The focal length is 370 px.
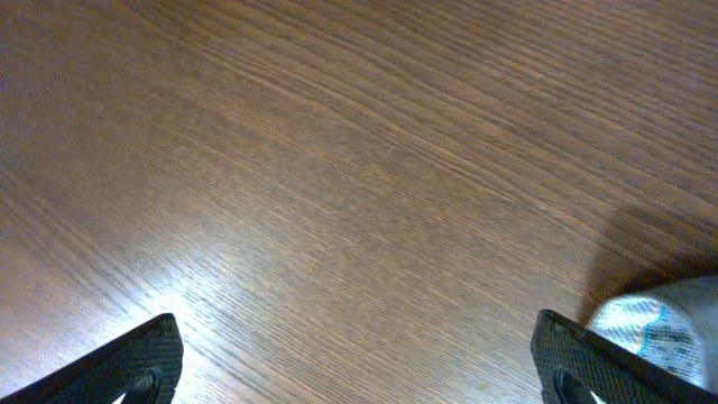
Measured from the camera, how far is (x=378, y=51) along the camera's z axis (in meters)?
0.173

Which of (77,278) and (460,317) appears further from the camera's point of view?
(77,278)

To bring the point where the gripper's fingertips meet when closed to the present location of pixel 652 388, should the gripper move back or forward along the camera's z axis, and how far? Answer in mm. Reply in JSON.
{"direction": "back", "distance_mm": 37}

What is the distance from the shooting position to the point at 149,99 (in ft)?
0.679

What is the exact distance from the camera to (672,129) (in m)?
0.148

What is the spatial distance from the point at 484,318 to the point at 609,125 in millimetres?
102

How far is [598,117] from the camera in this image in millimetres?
154

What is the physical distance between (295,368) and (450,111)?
0.161m

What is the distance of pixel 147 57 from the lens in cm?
20.4

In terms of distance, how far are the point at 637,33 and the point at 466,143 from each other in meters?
0.079

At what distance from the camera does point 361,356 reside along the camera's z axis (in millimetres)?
194

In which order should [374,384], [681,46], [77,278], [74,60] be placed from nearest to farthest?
[681,46] → [374,384] → [74,60] → [77,278]

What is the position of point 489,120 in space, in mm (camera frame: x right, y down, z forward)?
(58, -37, 164)

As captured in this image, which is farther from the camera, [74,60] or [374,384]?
[74,60]

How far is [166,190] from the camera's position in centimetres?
21.1

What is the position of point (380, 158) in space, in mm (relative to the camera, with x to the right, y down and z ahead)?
(10, -22, 179)

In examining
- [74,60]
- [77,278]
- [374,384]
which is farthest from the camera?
[77,278]

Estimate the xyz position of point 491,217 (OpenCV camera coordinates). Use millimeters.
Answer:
(61, 7, 169)

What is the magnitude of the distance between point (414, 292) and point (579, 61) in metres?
0.127

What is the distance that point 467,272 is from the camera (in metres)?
0.175

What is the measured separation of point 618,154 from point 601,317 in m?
0.072

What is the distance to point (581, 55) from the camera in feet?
0.500

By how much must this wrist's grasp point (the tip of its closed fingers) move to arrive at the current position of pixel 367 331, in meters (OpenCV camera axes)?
(0.005, 0.034, 0.096)

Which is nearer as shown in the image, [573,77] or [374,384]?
[573,77]

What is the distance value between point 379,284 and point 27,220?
241 millimetres

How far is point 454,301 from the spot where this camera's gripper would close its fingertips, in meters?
0.097

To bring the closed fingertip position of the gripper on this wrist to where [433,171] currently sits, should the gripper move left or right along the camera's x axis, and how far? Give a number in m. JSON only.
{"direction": "right", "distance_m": 0.036}
